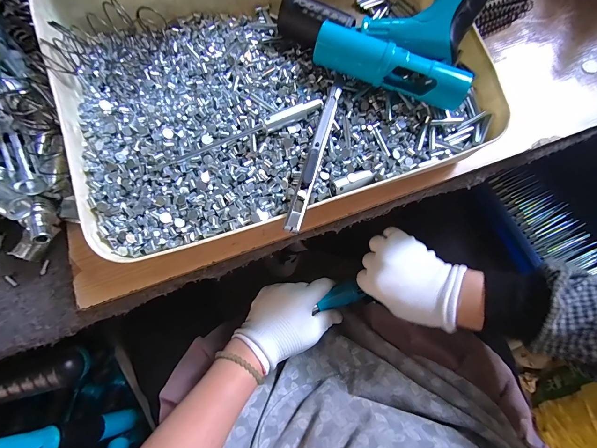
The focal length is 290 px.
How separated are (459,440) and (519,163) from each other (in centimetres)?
28.8

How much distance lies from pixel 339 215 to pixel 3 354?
11.58 inches

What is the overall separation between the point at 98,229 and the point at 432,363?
1.186 feet

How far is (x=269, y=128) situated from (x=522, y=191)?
54.0 centimetres

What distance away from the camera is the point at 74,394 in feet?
1.431

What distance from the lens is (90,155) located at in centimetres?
21.4

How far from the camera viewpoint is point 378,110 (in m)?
0.240

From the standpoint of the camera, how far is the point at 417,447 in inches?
10.94

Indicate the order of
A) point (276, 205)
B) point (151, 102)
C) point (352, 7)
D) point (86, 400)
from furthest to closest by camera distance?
1. point (86, 400)
2. point (352, 7)
3. point (151, 102)
4. point (276, 205)

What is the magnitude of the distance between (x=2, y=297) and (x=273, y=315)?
238 millimetres

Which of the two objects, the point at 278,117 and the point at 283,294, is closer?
the point at 278,117

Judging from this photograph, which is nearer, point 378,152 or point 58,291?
point 378,152

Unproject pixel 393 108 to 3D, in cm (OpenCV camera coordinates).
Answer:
(7.8, -9.4, 23.5)

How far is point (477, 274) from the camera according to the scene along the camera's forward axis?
0.954ft

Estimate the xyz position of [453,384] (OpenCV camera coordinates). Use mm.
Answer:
(177, 183, 328)

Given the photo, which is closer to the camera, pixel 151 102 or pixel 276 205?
pixel 276 205

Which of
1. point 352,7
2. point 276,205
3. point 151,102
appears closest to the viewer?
point 276,205

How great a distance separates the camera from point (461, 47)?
245 millimetres

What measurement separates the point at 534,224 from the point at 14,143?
690 millimetres

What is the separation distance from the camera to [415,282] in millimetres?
299

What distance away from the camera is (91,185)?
0.209 meters

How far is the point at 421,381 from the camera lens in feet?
1.110

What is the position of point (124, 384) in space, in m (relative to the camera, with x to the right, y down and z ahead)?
(-0.271, 0.250, 0.465)
